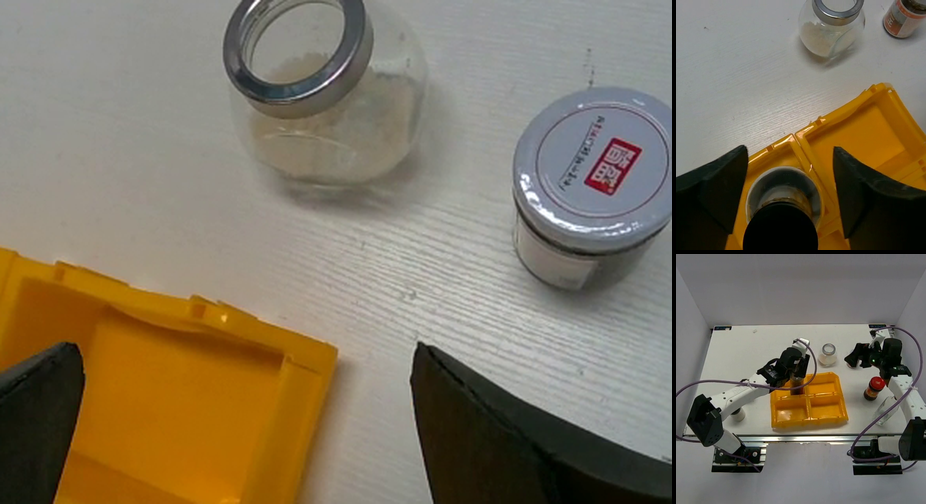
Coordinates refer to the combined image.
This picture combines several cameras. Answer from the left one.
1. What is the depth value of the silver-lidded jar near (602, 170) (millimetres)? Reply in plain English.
The distance between the lens and the silver-lidded jar near (602, 170) is 240 millimetres.
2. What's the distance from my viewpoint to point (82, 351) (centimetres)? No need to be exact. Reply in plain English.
From where the picture was taken, point (82, 351) is about 38 centimetres away.
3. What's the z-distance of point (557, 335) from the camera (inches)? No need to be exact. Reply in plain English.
Point (557, 335) lies at roughly 13 inches from the camera.
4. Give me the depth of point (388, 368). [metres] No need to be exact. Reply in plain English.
Point (388, 368) has a depth from the camera of 0.34 metres.
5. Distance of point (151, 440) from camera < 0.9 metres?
Yes
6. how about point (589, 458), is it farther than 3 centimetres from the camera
Yes
